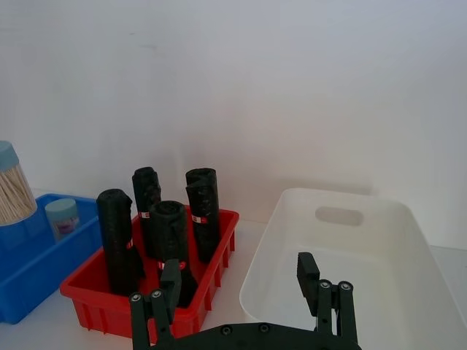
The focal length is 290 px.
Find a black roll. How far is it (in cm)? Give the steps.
Pixel: (201, 180)
Opposite edges: (192, 216), (218, 214)
Size in the image = √((218 − 192)² + (216 − 214)²) = 26 px
Physical size ≈ 4.2 cm
Distance = focal length × physical size / size in the image = 290 × 4.2 / 26 = 46.8 cm
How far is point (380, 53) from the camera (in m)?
0.450
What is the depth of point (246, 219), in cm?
63.3
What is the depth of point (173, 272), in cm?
15.3
